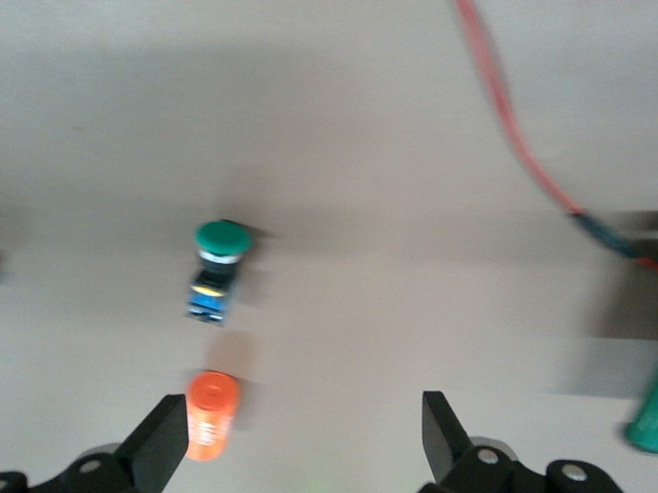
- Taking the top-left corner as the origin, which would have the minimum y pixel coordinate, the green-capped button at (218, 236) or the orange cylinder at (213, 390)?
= the green-capped button
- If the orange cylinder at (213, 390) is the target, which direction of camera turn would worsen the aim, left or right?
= right
